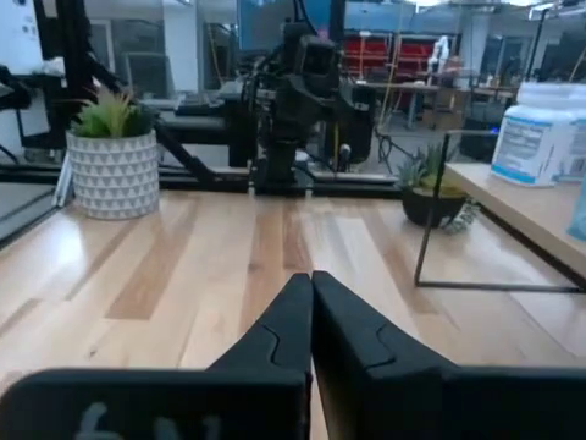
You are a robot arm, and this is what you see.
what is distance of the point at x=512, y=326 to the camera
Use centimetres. Its depth is about 40.9 cm.
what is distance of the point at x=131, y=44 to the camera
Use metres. About 3.043 m from the camera.
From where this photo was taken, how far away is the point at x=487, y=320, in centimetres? About 41.5 cm.
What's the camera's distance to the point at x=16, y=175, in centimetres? Looks like 74.7 cm.
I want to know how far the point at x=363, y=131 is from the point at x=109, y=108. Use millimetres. 377 mm
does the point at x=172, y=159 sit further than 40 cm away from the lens yes
